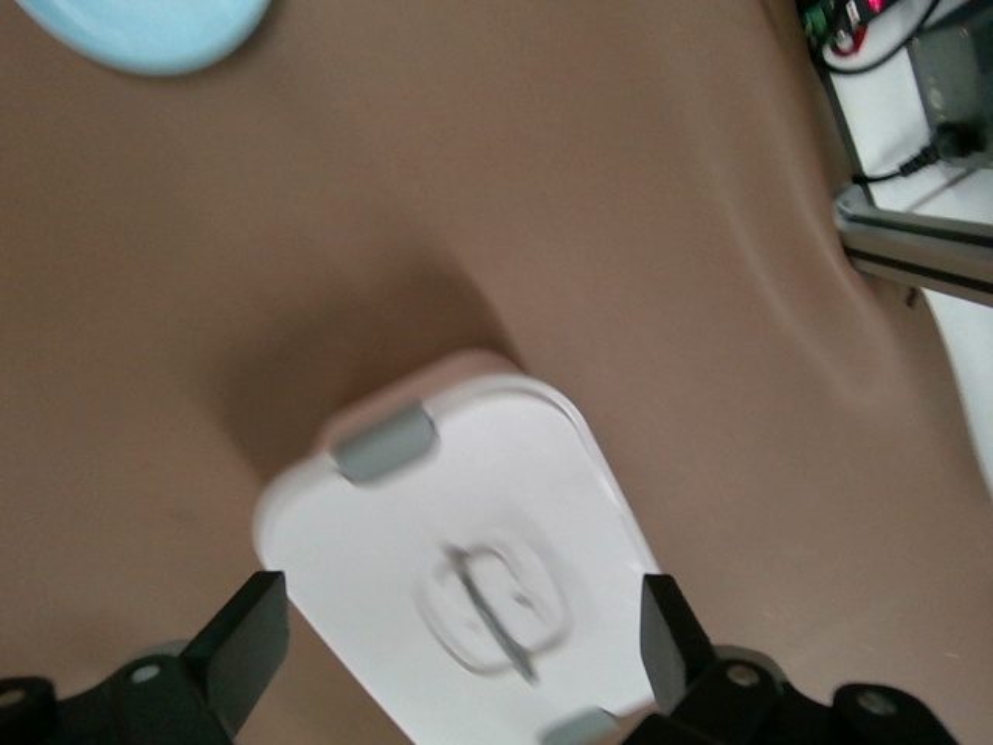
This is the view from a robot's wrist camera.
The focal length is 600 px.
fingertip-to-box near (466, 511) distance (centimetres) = 25
